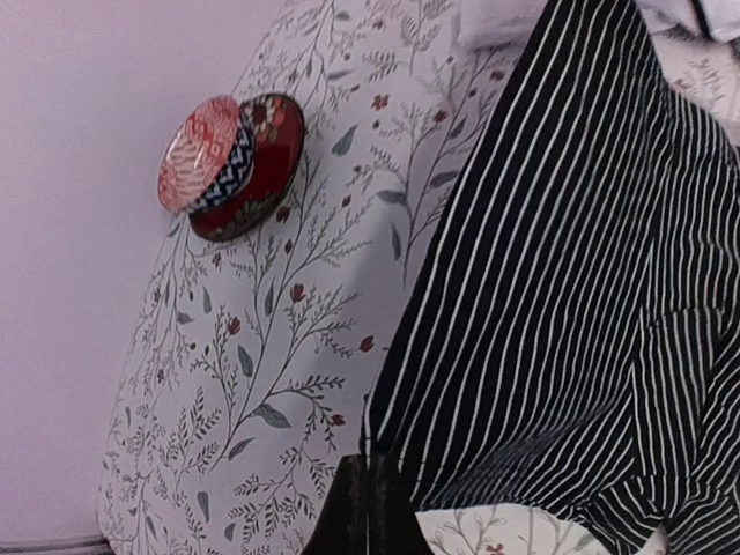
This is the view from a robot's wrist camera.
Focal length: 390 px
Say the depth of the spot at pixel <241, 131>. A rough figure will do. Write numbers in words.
Thirty centimetres.
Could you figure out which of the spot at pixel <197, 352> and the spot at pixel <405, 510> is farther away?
The spot at pixel <197, 352>.
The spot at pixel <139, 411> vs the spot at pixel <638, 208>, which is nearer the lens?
The spot at pixel <638, 208>.
